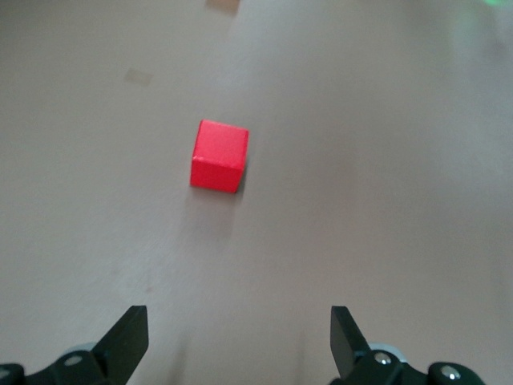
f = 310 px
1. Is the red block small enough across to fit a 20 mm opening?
no
